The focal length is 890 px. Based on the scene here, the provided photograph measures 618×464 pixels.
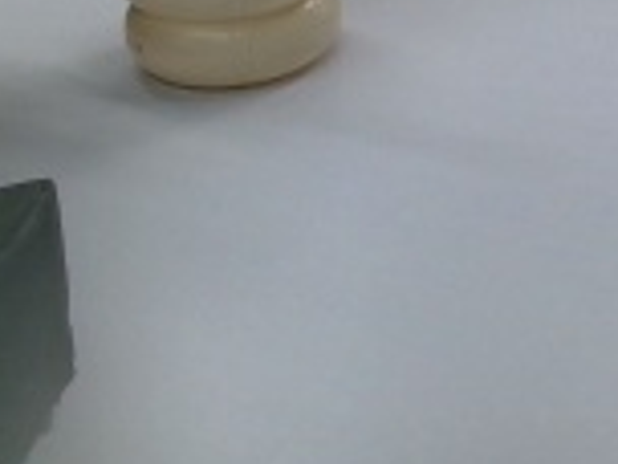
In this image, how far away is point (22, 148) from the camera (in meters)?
0.375

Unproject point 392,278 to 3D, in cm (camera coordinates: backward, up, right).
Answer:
(-27.6, -1.4, 2.6)

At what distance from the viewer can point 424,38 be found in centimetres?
42.3

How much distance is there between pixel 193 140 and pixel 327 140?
0.056 metres

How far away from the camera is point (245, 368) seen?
0.825 ft

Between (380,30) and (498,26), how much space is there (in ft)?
0.193

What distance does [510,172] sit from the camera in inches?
12.49

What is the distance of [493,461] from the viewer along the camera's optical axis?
213 mm

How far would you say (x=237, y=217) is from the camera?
0.313 m

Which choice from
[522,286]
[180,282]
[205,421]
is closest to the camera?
[205,421]

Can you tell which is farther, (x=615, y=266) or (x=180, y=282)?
(x=180, y=282)

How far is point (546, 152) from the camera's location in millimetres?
325

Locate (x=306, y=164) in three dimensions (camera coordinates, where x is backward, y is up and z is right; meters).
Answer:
(-0.337, 0.026, 0.000)

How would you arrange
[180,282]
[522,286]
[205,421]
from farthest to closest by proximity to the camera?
1. [180,282]
2. [522,286]
3. [205,421]

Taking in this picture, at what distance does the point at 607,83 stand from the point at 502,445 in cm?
20.5

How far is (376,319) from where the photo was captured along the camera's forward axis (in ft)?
0.854

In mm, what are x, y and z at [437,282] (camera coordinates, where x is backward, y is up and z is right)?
(-271, -15, 40)

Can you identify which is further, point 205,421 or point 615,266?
point 615,266

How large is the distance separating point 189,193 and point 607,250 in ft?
0.494

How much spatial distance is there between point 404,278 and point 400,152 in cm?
7.7

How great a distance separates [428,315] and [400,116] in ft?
0.410

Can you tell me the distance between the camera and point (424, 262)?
0.919ft

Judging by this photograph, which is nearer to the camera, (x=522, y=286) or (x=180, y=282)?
(x=522, y=286)
